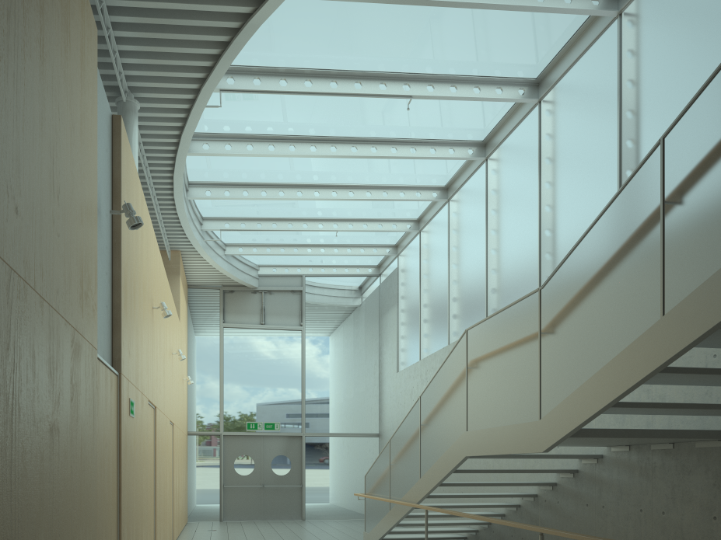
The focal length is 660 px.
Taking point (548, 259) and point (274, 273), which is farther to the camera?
point (274, 273)

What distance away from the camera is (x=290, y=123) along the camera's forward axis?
9917 mm

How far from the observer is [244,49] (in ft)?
26.9

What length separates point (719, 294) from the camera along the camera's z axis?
332cm

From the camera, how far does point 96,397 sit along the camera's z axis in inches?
163

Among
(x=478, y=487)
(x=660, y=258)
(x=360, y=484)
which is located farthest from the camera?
(x=360, y=484)

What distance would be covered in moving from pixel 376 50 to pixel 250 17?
6.62 ft

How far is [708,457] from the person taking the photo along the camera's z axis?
17.2ft

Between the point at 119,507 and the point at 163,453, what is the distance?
3984mm

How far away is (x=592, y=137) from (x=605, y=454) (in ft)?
11.4

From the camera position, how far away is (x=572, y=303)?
4712mm

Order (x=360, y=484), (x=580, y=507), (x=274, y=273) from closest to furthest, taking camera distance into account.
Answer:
1. (x=580, y=507)
2. (x=360, y=484)
3. (x=274, y=273)

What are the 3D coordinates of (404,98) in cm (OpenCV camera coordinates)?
(52, -198, 898)

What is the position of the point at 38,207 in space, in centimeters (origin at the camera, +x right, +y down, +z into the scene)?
(-140, -26, 306)

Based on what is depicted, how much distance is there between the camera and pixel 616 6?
776 cm

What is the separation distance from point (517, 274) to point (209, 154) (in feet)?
15.1

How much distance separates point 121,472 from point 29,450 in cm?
259

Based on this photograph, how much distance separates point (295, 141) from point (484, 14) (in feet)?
11.0

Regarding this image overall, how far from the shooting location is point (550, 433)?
4.70 meters

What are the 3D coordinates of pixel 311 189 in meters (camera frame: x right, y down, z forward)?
(-0.83, -1.28, 12.10)

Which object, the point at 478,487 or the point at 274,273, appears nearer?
the point at 478,487

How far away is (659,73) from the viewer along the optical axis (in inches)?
272
